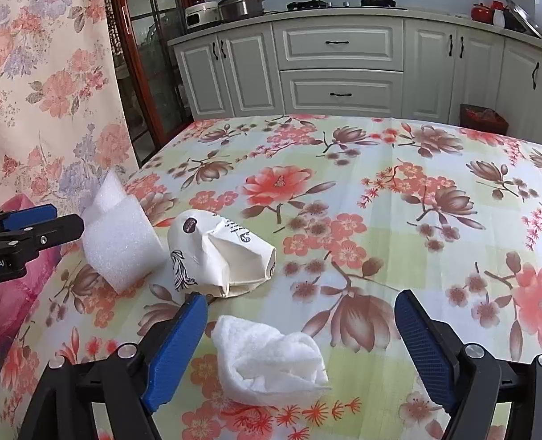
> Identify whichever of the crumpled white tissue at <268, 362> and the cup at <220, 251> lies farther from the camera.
That's the cup.
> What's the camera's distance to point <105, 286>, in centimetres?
Roughly 24.2 cm.
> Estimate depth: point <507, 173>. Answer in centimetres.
I'd estimate 24.3 cm.
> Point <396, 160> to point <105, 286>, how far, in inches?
Approximately 13.9 in.
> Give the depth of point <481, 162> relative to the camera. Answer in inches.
Maybe 10.5 in.
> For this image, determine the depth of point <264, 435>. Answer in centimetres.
Somewhere near 12.7 cm.
